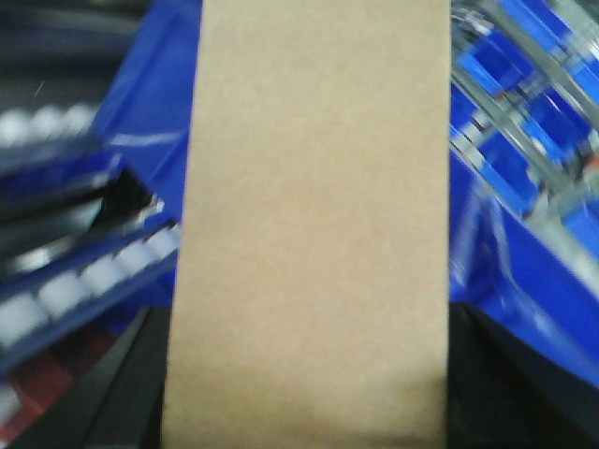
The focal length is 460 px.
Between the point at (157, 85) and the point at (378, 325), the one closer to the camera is the point at (378, 325).
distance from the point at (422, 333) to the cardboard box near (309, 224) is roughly 3.1 centimetres
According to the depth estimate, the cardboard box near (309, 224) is 9.3 centimetres from the camera.
